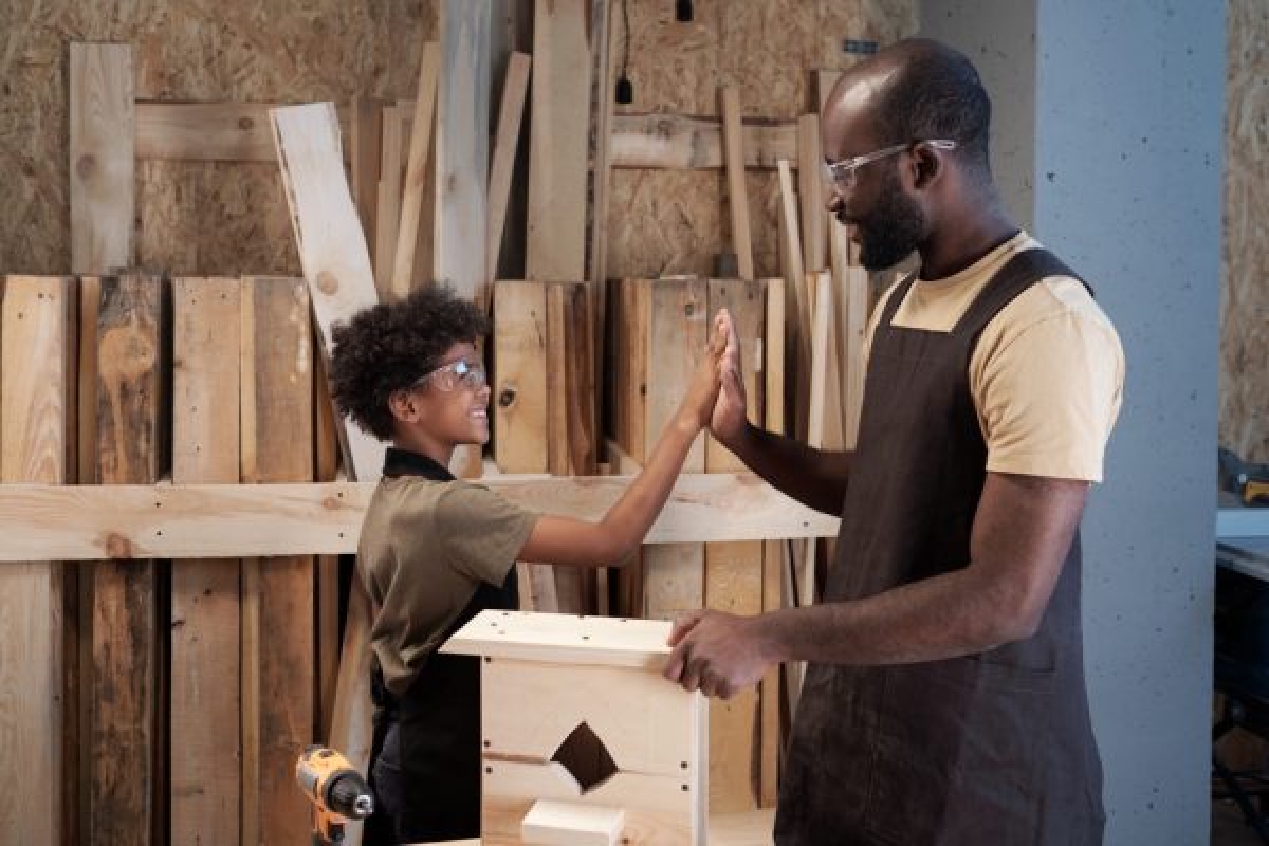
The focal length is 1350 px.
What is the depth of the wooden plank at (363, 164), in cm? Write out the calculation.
Endpoints: (374, 99), (369, 250)
Real size ≈ 39.2 cm
Apparent size = √((374 - 369)² + (250 - 99)²) = 151 px
Depth = focal length × real size / apparent size = 1350 × 39.2 / 151 = 350.5 cm
